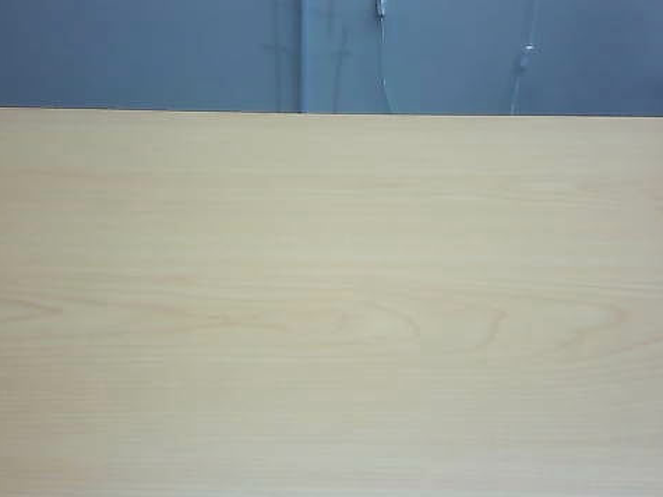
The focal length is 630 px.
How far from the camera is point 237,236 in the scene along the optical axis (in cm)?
47.1

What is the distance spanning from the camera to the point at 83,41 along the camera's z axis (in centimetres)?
109.3

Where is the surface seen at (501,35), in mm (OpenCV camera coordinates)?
(303, -379, 1161)

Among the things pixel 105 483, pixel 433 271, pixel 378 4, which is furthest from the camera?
pixel 378 4

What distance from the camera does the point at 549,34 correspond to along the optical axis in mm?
1165

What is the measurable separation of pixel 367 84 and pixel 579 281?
83.7cm

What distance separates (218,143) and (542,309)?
0.373m

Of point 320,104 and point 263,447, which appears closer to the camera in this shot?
point 263,447

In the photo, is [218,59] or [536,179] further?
[218,59]

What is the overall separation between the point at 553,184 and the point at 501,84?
697mm

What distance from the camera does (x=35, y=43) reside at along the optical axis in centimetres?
108.7

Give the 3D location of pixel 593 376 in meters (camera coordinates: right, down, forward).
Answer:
(0.142, 0.069, 0.343)

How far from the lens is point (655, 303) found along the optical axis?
406 millimetres

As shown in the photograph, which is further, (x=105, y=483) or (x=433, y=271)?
(x=433, y=271)

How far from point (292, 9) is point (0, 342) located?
35.23 inches

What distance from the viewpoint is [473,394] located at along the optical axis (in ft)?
1.077

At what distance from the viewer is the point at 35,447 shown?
0.290m

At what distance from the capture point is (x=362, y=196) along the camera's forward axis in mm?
538

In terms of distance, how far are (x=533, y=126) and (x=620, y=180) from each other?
148 millimetres

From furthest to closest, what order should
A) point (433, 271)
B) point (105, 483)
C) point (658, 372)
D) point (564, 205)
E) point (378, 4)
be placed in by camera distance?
point (378, 4), point (564, 205), point (433, 271), point (658, 372), point (105, 483)

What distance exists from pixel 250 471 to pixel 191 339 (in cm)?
10.4

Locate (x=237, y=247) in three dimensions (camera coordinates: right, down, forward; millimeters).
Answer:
(-68, 0, 456)

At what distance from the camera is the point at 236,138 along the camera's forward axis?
0.652 metres
